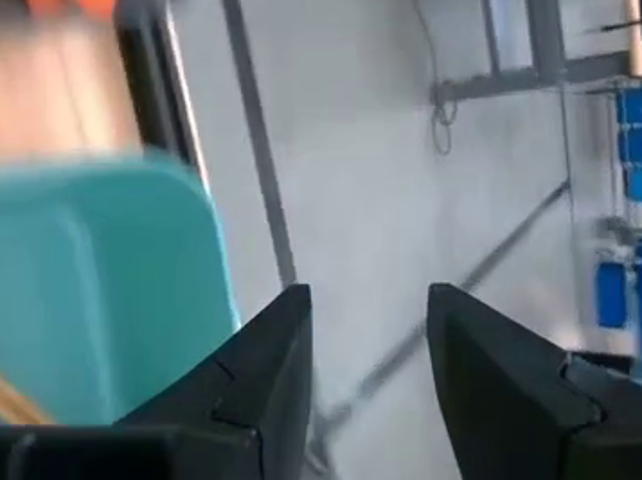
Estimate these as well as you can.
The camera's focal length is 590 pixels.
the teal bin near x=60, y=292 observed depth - 26.9 centimetres.
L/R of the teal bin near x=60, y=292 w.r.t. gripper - Left.
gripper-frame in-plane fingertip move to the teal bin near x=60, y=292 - 13.2 centimetres left, then 7.7 centimetres down.
